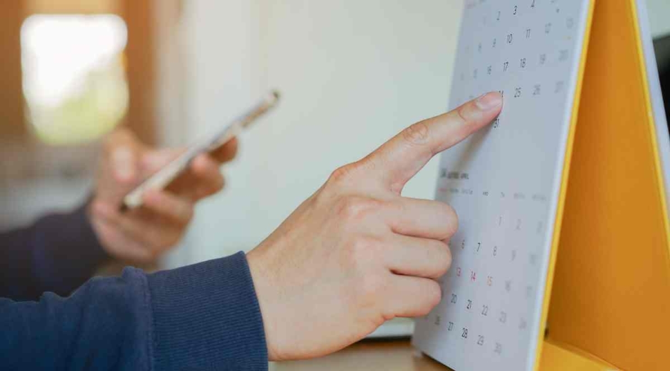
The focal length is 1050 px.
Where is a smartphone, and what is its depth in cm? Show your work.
Location: (198, 149)
Edges: (120, 207), (279, 94)
Apparent size = √((279 - 120)² + (207 - 94)²) = 195 px
Actual size ≈ 14.2 cm
Distance = focal length · actual size / apparent size = 1050 · 14.2 / 195 = 76.5 cm
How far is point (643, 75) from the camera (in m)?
0.41
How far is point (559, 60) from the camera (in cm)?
41.4
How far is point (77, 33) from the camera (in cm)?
92.8
